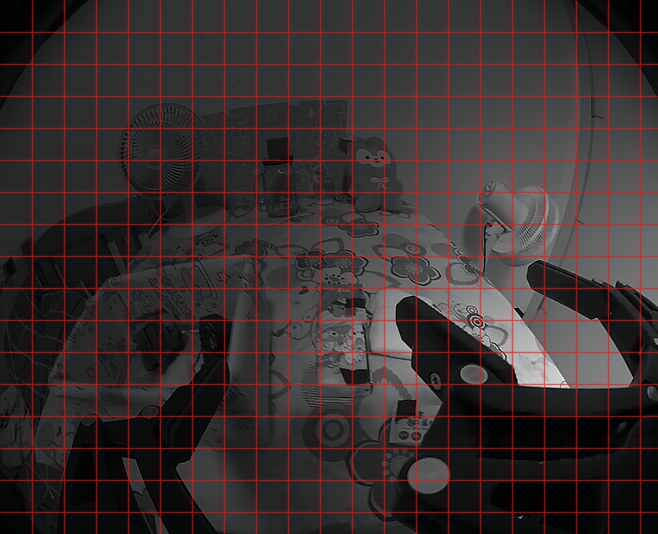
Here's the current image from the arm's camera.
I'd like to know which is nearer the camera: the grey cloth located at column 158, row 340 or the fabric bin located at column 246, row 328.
fabric bin
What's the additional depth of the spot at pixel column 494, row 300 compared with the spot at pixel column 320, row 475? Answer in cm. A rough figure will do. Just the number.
16
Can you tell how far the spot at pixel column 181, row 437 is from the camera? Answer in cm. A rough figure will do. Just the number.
6
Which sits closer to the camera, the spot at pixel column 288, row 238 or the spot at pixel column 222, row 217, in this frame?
spot at pixel column 288, row 238
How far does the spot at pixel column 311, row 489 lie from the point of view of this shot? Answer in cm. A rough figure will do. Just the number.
15
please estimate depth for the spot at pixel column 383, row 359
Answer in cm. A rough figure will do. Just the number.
25
